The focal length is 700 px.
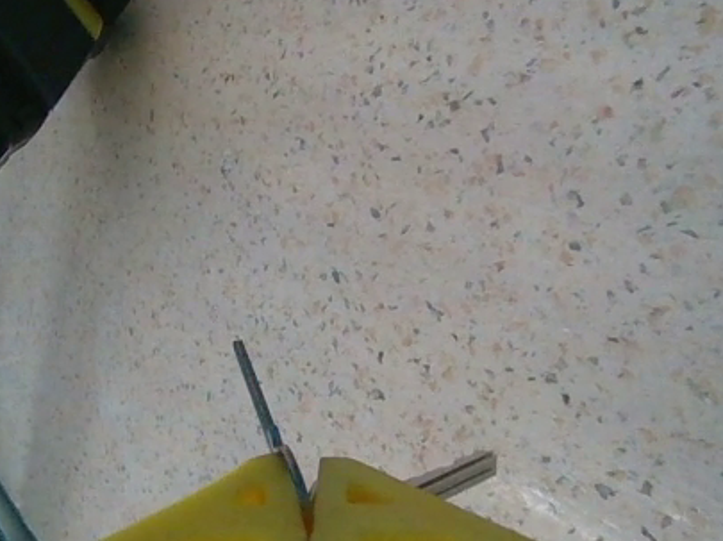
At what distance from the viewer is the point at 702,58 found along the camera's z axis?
0.454 feet

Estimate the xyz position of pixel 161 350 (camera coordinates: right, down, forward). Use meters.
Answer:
(-0.091, 0.036, 0.313)

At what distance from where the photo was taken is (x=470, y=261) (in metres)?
0.183

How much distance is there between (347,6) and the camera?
8.15 inches

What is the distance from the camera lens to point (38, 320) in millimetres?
437

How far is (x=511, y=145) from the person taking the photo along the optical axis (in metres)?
0.171

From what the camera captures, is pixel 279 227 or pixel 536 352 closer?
pixel 536 352

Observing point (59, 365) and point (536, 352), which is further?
point (59, 365)

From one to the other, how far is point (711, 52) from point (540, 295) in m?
0.063

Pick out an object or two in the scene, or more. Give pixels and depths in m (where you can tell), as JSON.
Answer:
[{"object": "speckled table", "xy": [620, 70], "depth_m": 0.150}, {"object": "key", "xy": [261, 415]}]

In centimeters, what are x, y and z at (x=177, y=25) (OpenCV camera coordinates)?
(-7.6, -10.1, 28.0)

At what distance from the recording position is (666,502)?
0.152 m

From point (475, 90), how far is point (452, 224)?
0.114ft

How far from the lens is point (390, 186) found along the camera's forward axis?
0.659 feet

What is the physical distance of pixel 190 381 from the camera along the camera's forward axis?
0.969 feet

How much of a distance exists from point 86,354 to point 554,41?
0.310 metres

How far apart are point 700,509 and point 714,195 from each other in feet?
0.206

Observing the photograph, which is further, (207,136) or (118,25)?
(118,25)
